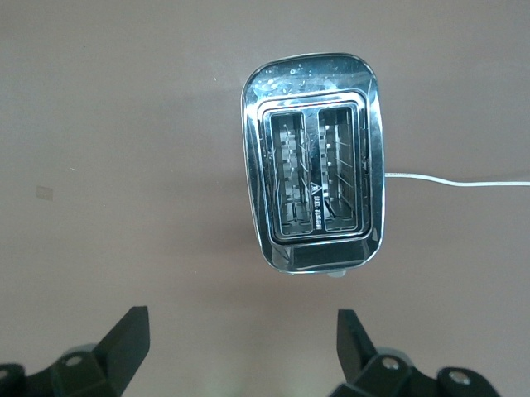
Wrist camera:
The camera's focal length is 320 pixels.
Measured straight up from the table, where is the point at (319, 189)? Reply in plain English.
It's 182 millimetres up.
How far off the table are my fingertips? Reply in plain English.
I'd estimate 396 millimetres.
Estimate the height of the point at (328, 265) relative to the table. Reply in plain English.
Its height is 183 millimetres.
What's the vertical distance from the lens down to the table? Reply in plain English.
The camera is at 543 millimetres.
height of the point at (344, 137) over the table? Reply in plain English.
It's 170 millimetres up.
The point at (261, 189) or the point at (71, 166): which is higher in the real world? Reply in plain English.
It's the point at (261, 189).
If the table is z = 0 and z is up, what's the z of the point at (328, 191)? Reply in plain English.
It's 177 millimetres up.
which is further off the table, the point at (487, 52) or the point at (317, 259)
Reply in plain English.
It's the point at (317, 259).
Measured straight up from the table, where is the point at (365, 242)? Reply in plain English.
Its height is 180 millimetres.
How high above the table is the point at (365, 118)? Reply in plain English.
It's 185 millimetres up.
